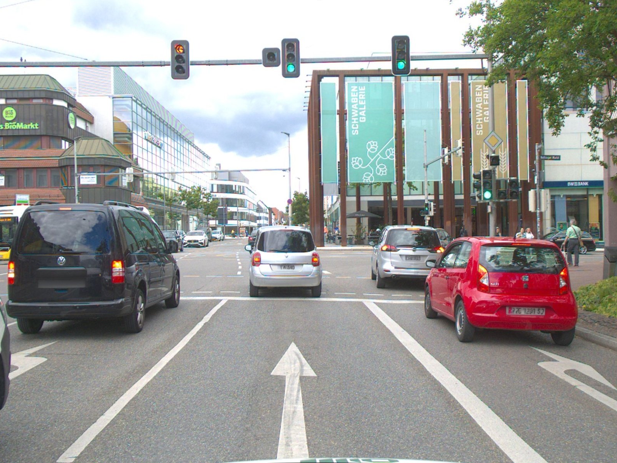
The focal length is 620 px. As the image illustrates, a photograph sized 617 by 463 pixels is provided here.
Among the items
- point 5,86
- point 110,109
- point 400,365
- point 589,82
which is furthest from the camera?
point 110,109

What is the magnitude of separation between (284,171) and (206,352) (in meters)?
40.7

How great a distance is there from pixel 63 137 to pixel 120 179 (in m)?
10.1

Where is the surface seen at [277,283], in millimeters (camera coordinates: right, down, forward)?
(-659, 1061, 13439)

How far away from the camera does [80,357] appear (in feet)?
24.4

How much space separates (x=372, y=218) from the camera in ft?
212

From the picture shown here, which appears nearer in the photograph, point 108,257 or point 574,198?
point 108,257

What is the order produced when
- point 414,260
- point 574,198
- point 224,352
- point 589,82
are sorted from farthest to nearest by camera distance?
1. point 574,198
2. point 414,260
3. point 589,82
4. point 224,352

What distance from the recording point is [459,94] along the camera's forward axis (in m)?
47.8

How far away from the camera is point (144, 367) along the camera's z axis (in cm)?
683

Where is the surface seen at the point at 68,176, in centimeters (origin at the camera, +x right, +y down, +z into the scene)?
(-2099, -455, 5473)

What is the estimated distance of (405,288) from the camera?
1686 cm

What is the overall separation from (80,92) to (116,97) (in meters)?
4.26

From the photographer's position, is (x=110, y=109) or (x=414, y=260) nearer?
(x=414, y=260)

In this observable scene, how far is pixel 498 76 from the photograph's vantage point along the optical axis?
12.3 metres

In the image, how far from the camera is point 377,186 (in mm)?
57972

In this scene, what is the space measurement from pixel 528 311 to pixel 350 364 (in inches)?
106

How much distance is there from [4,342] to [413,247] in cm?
1301

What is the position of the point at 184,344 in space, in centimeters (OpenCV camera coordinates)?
(-163, 142, 824)

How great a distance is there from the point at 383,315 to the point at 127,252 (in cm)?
486

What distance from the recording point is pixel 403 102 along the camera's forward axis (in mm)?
47551

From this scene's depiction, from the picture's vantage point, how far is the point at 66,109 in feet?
205
